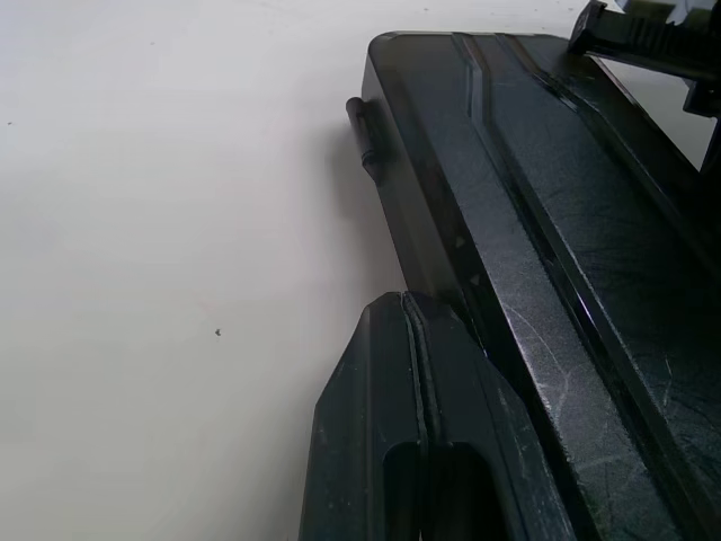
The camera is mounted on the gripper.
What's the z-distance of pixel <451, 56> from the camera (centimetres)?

12.7

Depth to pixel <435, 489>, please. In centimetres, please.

5.9

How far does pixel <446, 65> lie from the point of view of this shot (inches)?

4.8

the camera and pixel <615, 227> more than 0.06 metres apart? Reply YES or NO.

YES.

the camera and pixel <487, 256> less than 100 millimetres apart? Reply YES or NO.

YES.

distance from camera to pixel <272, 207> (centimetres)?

12.4

